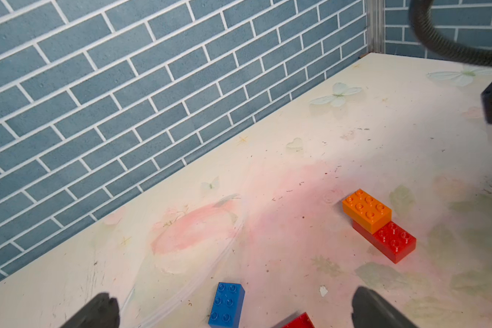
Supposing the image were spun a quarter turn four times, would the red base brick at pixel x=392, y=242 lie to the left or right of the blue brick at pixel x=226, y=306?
right
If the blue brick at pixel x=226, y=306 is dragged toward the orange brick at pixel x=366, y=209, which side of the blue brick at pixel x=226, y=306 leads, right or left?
right
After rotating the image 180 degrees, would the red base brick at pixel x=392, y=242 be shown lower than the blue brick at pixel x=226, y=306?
yes
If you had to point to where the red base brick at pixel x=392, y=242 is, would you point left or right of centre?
right
